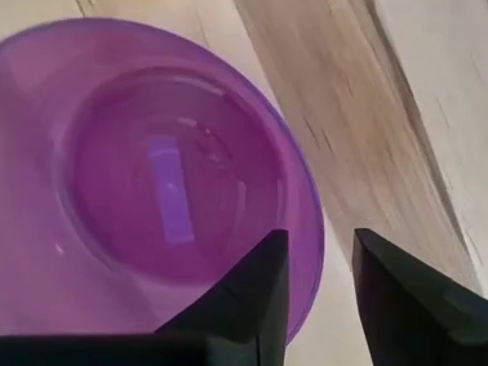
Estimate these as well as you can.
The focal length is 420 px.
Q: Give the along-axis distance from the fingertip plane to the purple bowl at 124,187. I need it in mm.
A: 57 mm.
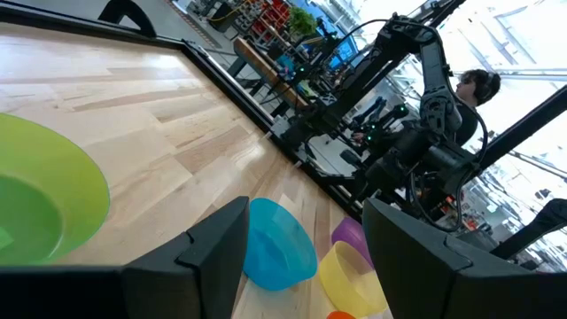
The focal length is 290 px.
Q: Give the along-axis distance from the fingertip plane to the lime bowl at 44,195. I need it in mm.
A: 106 mm.
